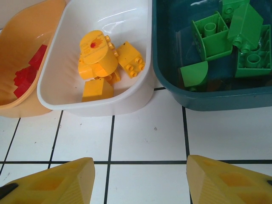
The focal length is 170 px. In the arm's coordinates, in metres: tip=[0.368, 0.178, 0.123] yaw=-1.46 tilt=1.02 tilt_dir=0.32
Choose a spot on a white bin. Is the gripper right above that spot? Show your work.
White bin: at (128, 25)
Spot straight below the gripper: (173, 182)
Offset right in the image ≈ -0.048 m
Offset up in the image ≈ 0.271 m
Image right, in the arm's axes = (cos(yaw), sin(yaw)) = (cos(-1.46), sin(-1.46)) = (0.111, -0.994)
Image up, in the arm's axes = (-sin(yaw), cos(yaw)) = (0.994, 0.111)
Move = offset right × image right + offset up × image up = -0.048 × (0.111, -0.994) + 0.271 × (0.994, 0.111) = (0.264, 0.078) m
New position = tip + move = (0.368, 0.178) + (0.264, 0.078) = (0.632, 0.256) m
Length of the move = √(0.264² + 0.078²) = 0.275 m
Lined up (within 0.02 m)? 0.275 ≥ 0.02, so no
